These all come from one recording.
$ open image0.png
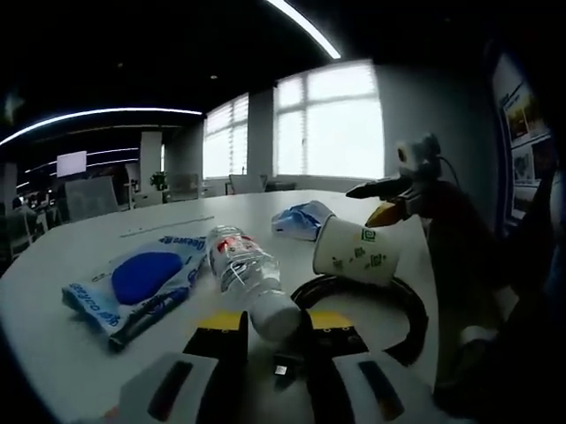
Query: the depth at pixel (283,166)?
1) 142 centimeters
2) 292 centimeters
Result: 2
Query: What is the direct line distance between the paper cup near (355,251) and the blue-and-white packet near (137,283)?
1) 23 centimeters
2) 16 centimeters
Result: 1
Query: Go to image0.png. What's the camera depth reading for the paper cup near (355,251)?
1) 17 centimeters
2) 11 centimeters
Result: 1
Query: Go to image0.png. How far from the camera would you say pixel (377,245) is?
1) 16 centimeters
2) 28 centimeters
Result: 1
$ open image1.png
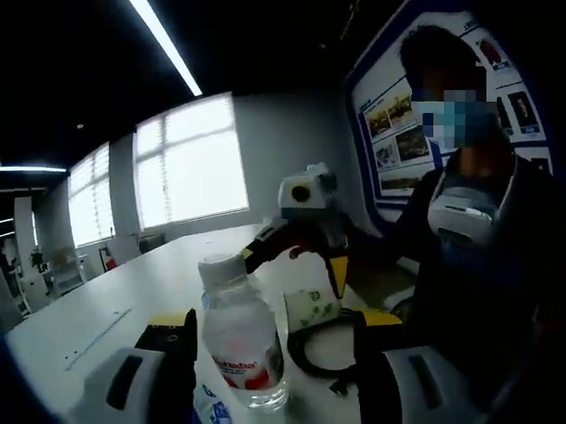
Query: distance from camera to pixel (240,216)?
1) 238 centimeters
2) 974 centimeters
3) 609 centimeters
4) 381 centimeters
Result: 1
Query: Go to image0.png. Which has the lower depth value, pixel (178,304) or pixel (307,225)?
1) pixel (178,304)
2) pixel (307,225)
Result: 1
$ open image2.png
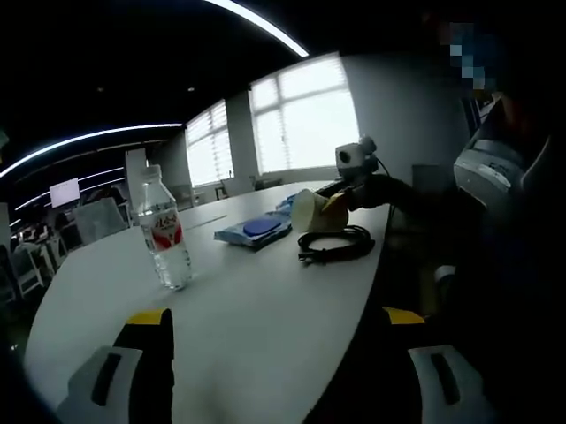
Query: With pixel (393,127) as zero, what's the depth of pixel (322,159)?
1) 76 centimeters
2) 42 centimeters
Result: 1
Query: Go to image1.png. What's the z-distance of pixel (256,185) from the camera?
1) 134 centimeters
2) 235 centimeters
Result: 2
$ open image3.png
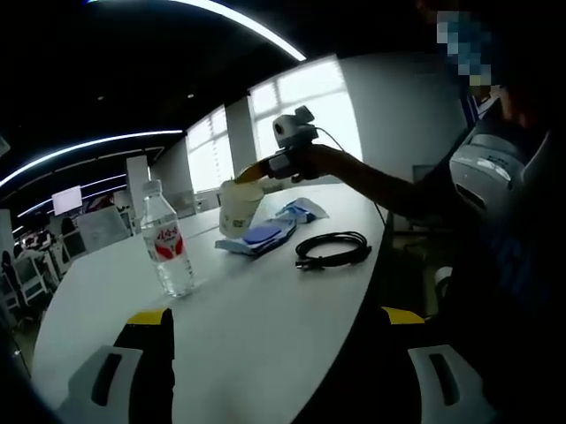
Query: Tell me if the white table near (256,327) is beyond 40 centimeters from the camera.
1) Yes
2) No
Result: 2
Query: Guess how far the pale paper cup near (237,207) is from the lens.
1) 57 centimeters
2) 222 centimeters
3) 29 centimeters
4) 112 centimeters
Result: 3
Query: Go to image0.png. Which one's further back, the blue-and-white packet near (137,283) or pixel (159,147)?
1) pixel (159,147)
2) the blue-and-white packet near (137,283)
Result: 1
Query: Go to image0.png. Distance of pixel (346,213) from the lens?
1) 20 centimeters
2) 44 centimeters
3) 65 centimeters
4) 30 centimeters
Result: 3
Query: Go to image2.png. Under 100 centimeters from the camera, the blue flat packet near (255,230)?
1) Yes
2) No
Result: 1
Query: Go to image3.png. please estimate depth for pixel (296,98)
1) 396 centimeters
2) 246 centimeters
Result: 2
